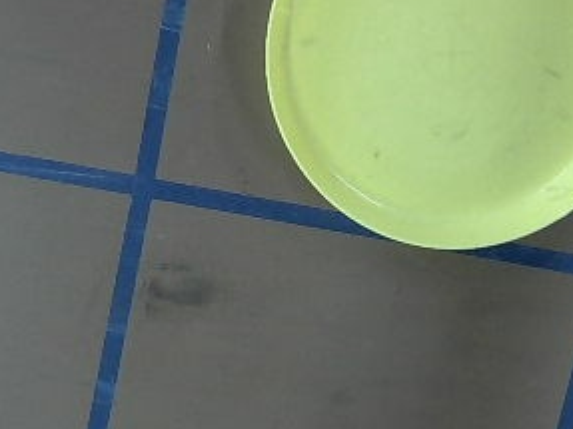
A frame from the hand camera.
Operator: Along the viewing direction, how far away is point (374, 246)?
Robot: 47.1 cm.
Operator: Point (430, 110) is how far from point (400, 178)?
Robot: 3.6 cm.
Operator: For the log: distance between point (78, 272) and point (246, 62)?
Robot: 13.2 cm.
